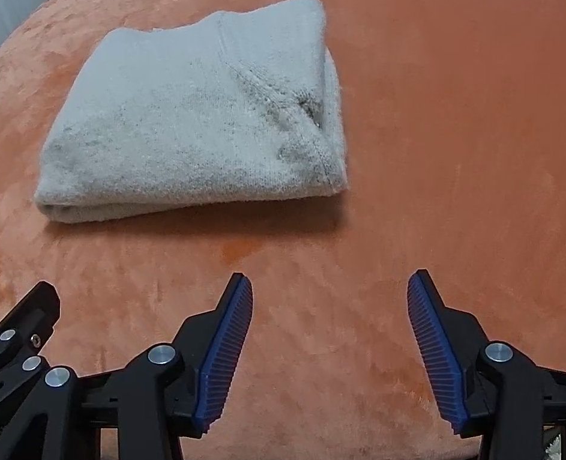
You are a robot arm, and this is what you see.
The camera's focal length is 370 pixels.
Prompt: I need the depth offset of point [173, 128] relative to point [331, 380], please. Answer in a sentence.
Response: From the camera, point [173, 128] is more distant than point [331, 380] by 0.048 meters.

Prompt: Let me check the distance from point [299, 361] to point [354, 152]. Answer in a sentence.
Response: Between point [299, 361] and point [354, 152], the distance is 0.175 meters.

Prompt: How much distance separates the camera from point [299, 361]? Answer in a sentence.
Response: From where the picture was taken, point [299, 361] is about 0.221 meters away.

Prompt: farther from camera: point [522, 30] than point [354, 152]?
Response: Yes

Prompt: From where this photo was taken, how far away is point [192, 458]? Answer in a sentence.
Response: Point [192, 458] is at a depth of 0.196 meters.

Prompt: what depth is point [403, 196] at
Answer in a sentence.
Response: Seen from the camera, point [403, 196] lies at a depth of 0.276 meters.

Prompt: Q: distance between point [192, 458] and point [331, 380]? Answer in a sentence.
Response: distance from point [192, 458] to point [331, 380] is roughly 0.101 meters

